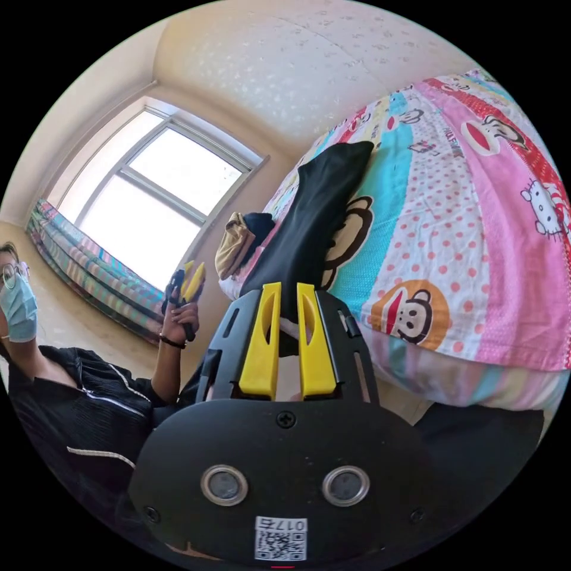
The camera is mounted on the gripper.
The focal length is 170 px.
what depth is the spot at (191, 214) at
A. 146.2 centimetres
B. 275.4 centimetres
A
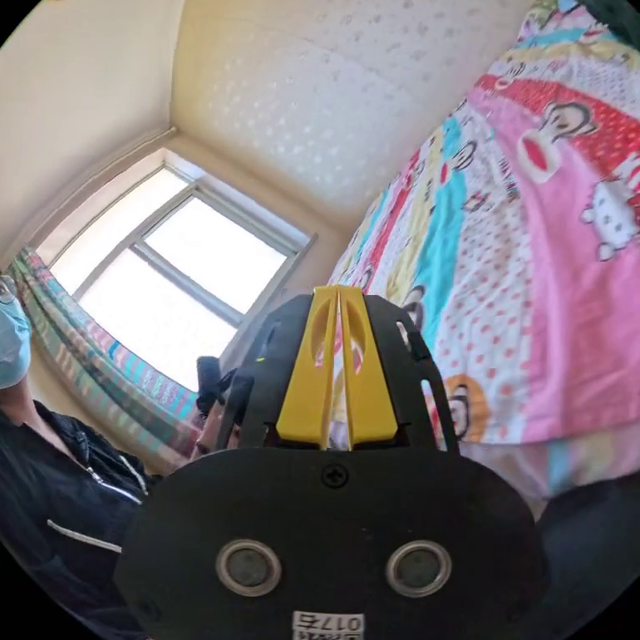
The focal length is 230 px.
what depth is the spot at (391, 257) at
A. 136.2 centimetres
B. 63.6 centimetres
B
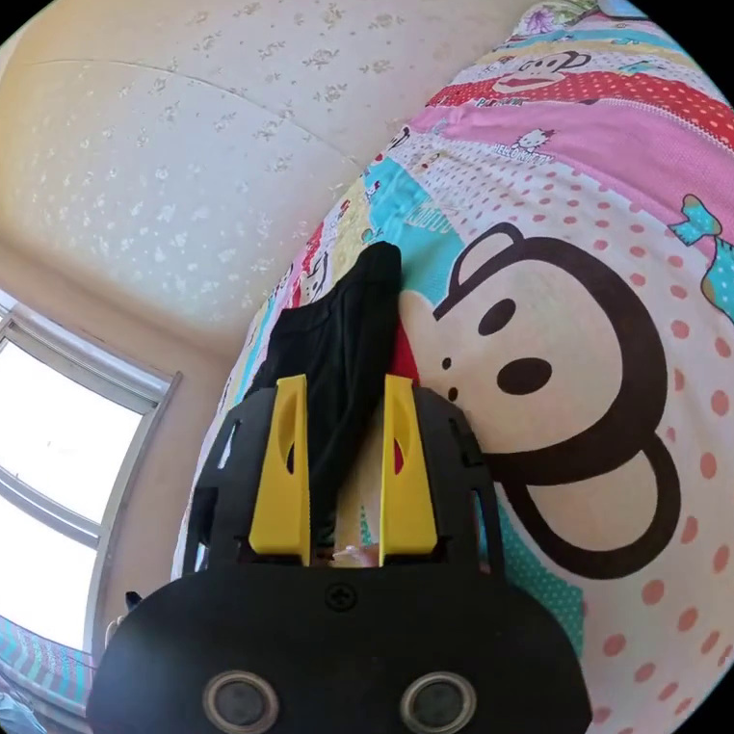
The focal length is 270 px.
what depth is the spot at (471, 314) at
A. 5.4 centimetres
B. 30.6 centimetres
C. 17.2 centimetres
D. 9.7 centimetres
C
